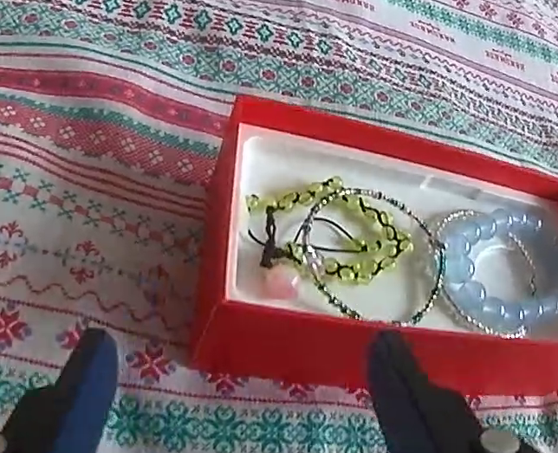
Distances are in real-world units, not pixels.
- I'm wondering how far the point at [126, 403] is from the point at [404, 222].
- 12.8 centimetres
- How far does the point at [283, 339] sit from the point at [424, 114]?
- 18.1 centimetres
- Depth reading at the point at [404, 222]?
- 21.4 centimetres
